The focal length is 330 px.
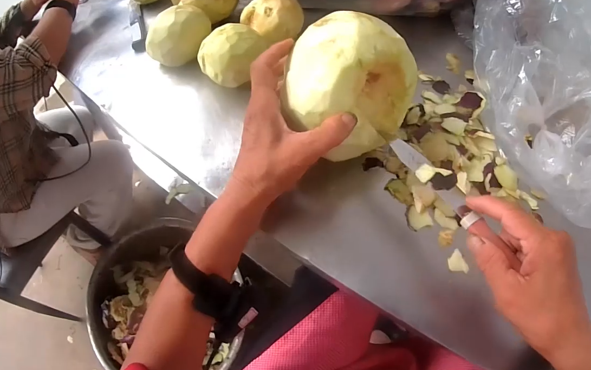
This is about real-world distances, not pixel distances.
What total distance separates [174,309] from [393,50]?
0.958ft

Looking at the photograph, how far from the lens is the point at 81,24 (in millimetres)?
580

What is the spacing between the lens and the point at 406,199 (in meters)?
0.320

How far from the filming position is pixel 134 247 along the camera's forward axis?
0.966 m

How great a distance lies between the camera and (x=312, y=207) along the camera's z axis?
38.9cm

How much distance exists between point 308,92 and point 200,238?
0.153m

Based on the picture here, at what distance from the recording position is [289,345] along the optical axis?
1.271 ft

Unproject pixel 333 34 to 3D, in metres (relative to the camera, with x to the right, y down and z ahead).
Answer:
(0.030, -0.132, 0.270)

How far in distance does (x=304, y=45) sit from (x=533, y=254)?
251 mm

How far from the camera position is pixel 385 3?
0.453 m

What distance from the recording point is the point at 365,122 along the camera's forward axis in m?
0.299

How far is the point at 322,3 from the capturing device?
491mm

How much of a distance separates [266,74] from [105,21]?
0.545m

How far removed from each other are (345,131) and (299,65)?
74 millimetres

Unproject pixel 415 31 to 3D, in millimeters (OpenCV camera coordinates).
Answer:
(219, -300, 565)

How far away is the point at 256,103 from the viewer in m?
0.281

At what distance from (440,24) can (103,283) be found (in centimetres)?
122.1

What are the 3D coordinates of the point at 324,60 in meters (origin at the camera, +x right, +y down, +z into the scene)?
(0.022, -0.104, 0.267)
